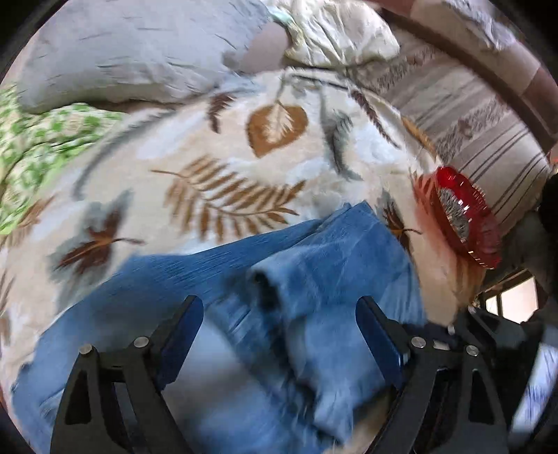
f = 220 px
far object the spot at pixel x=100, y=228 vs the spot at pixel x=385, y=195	spot at pixel x=385, y=195
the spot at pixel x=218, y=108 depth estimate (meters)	0.303
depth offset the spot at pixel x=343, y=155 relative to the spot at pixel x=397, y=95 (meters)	-0.129
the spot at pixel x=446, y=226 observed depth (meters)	0.246
